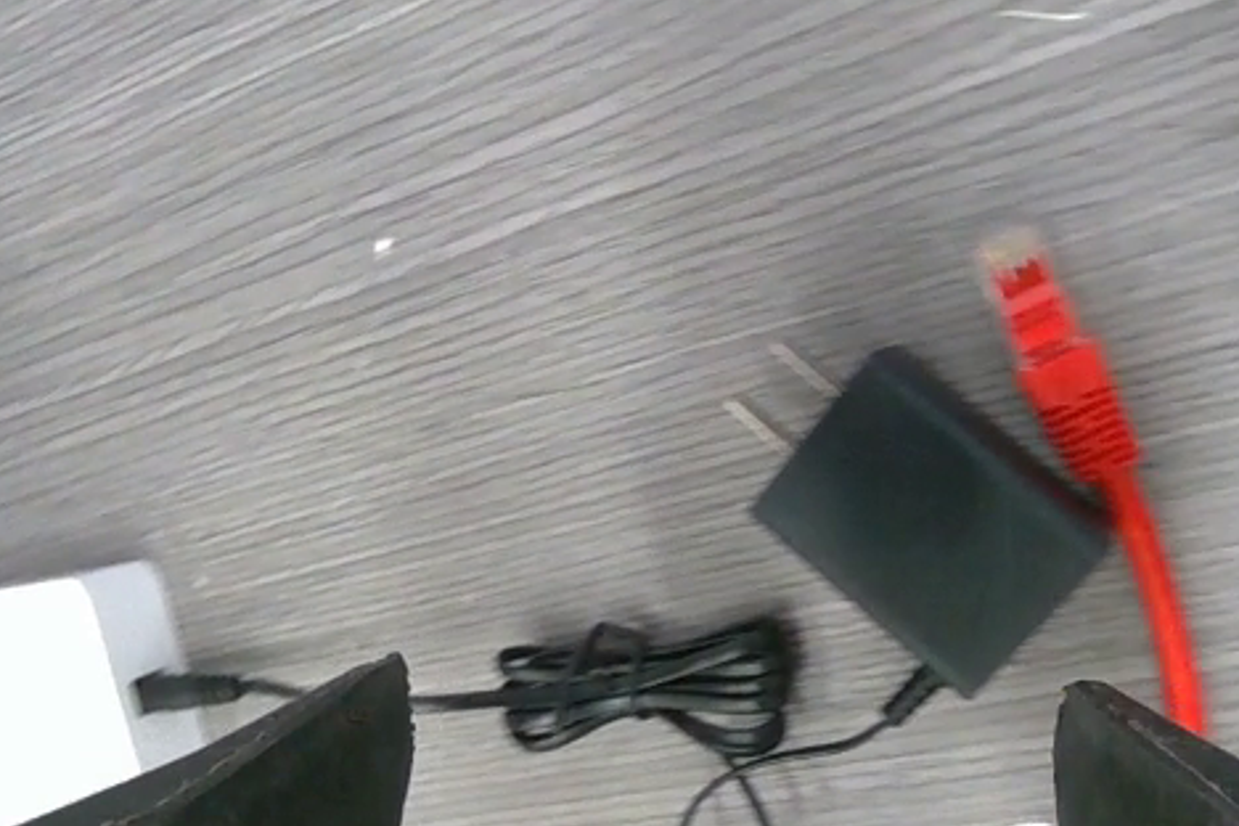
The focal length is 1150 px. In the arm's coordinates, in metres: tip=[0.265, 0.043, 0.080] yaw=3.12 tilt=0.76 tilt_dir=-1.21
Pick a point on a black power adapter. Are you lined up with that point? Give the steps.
Black power adapter: at (912, 501)
Going straight down, the gripper lands at: (851, 590)
Offset right in the image: about 0.016 m
Offset up in the image: about 0.020 m
Image right, in the arm's axes = (cos(yaw), sin(yaw)) = (cos(3.12), sin(3.12)) = (-1.000, 0.022)
Image up, in the arm's axes = (-sin(yaw), cos(yaw)) = (-0.022, -1.000)
Move = offset right * image right + offset up * image up = 0.016 * (-1.000, 0.022) + 0.020 * (-0.022, -1.000) = (-0.016, -0.020) m
New position = tip + move = (0.265, 0.043) + (-0.016, -0.020) = (0.249, 0.023) m
Distance to move = sqrt((-0.016)^2 + (-0.020)^2) = 0.026 m
Lined up (within 0.02 m)? 0.026 >= 0.02, so no
